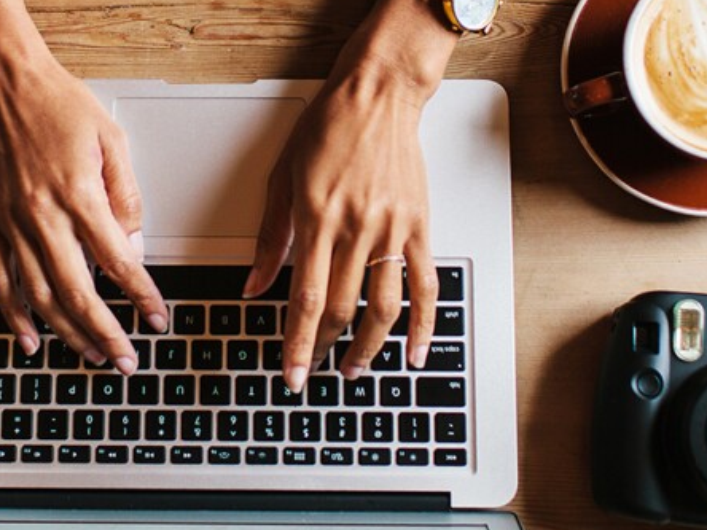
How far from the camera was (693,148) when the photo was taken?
67 centimetres

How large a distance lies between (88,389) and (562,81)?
44cm

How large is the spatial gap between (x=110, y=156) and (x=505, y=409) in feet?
1.16

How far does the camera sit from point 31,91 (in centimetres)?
65

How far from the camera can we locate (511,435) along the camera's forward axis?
0.71 m

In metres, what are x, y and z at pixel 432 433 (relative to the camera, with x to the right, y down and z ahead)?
(0.06, 0.13, 0.69)

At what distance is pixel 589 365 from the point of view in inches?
29.0

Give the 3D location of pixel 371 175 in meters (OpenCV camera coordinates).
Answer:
(0.01, -0.07, 0.67)

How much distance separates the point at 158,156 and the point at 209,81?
78 mm

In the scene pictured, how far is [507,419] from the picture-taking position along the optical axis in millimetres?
705

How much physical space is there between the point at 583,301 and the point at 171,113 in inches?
14.0

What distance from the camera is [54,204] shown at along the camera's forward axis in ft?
2.11

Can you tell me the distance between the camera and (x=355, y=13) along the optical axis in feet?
2.41

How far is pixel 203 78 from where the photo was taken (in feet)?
2.34

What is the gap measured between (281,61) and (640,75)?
27cm

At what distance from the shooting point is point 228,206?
2.25 feet

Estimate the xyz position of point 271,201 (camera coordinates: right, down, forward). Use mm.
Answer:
(-62, -48, 674)

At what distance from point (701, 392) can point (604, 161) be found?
0.59ft
